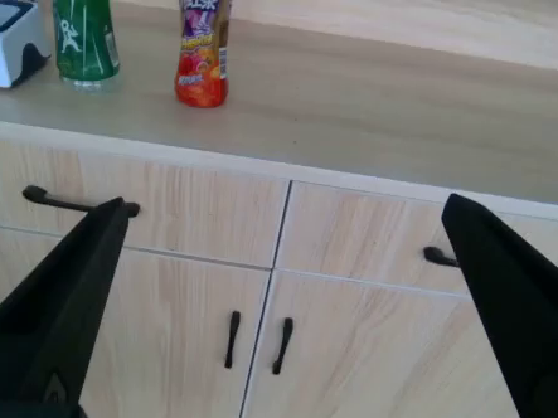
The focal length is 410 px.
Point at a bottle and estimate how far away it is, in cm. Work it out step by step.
Position in the image: (202, 77)
Opposite edges: (180, 52), (225, 53)
Apparent size = sqrt((225 - 180)**2 + (53 - 52)**2) = 45 px
Physical size ~ 5.0 cm
Distance from the camera = focal length * physical size / apparent size = 410 * 5.0 / 45 = 45.6 cm
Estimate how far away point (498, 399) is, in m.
0.702
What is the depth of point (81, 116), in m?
0.437
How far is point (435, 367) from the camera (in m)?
0.643
